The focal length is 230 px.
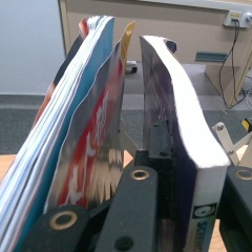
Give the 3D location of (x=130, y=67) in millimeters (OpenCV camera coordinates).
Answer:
(48, -518, 2039)

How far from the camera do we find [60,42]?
1360mm

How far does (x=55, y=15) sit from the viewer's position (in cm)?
126.5

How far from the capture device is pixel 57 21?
128.7cm

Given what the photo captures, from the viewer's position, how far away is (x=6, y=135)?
1.424m

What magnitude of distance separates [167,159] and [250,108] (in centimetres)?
192.4

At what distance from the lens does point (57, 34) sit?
4.365ft

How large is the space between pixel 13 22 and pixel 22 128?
594mm

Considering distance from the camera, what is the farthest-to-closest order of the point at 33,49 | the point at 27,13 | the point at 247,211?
the point at 33,49, the point at 27,13, the point at 247,211

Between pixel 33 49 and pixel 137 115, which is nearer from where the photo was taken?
pixel 33 49

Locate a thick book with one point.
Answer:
[190, 158]

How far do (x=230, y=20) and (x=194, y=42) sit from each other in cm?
24.3

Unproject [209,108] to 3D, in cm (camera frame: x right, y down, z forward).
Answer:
(64.5, -13.4, 169.3)

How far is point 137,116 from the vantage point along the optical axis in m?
1.564

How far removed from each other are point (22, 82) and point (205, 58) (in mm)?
1195

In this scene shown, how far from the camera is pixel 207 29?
1352mm

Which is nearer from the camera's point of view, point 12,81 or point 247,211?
point 247,211

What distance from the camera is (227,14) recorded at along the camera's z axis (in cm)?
128.7
